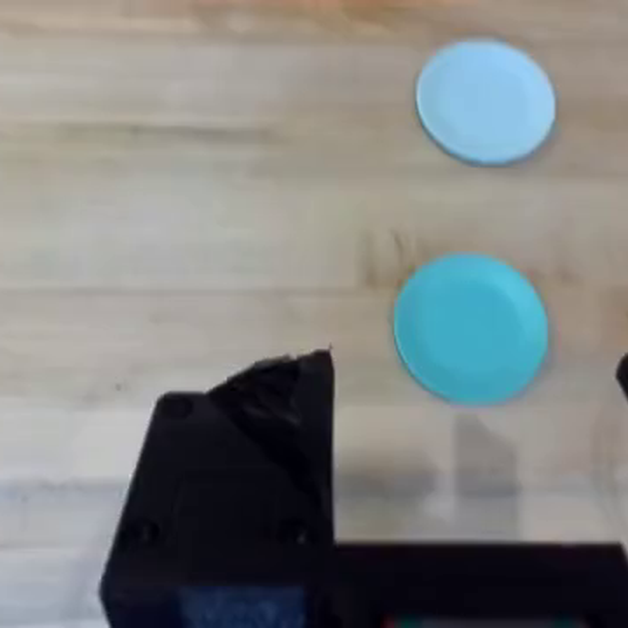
Prompt: Give me the range from the camera to the light-blue plate at (468, 313).
Response: 47.4 centimetres

Prompt: Across, is the light-blue plate at (468, 313) bigger than 20 centimetres? True or false?
Response: False

